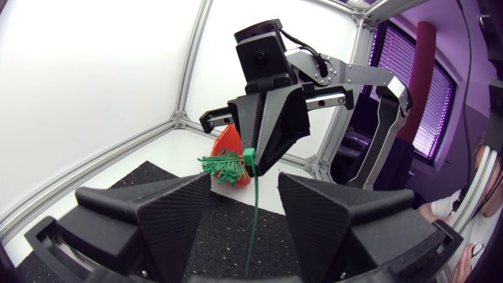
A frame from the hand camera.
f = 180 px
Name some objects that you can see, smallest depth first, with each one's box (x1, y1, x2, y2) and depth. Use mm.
- black speckled mat: [17, 161, 300, 283], 306 mm
- orange plastic container: [211, 124, 250, 186], 712 mm
- black monitor: [348, 94, 379, 138], 1673 mm

